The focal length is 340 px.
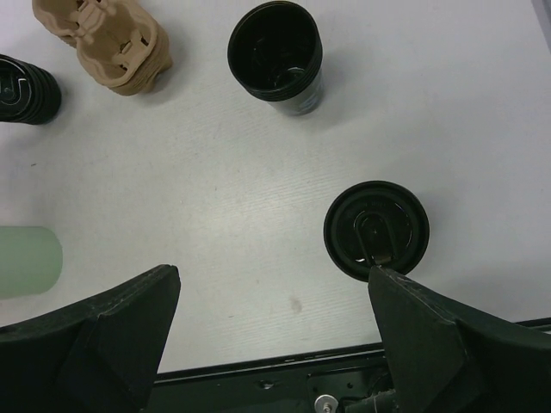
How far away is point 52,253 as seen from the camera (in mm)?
500

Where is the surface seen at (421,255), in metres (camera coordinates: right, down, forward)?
(0.124, 0.042, 0.283)

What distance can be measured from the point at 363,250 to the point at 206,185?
0.805 feet

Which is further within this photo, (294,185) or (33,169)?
(33,169)

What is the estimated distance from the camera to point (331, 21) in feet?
1.37

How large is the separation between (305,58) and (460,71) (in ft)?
0.57

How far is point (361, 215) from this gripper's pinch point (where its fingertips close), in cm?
16.1

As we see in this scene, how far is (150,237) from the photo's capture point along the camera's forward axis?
0.47 metres

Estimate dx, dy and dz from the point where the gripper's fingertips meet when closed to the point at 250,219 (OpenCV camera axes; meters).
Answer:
(-0.027, 0.000, 0.285)

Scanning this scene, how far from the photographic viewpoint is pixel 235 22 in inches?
17.89

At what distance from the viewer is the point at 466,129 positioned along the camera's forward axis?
36.9 centimetres

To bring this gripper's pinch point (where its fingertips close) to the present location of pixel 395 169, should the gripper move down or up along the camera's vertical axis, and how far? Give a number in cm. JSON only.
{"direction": "up", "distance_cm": 5.9}

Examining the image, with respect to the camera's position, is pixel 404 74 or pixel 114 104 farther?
pixel 114 104

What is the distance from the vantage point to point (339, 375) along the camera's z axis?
38.4 cm

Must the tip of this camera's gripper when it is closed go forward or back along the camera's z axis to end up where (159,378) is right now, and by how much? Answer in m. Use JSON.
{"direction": "back", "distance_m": 0.039}

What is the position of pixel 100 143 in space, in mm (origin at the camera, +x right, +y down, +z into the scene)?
(-261, -94, 507)

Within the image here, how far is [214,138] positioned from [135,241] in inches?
7.32

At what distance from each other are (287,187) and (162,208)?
182 mm

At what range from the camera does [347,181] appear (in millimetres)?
402

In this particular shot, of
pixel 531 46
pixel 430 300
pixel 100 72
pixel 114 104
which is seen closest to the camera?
pixel 430 300

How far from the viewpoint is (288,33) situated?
337 mm

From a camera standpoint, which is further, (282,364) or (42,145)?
(42,145)

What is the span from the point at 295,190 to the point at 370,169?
93 mm

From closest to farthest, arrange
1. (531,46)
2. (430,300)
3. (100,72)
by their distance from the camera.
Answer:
1. (430,300)
2. (531,46)
3. (100,72)

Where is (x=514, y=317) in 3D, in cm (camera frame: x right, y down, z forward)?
(25.0, 11.7, 34.8)

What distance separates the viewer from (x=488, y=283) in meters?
0.36

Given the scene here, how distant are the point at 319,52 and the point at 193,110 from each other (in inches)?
8.72
